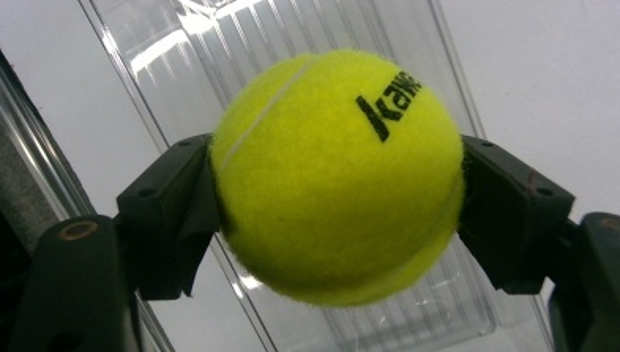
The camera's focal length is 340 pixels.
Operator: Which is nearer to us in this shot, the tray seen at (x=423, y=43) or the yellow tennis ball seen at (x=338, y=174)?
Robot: The yellow tennis ball
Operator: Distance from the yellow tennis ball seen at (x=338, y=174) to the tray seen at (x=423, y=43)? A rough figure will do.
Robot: 13 cm
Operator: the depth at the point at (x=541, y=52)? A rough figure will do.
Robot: 17 cm
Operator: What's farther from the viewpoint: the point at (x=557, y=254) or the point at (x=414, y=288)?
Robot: The point at (x=414, y=288)
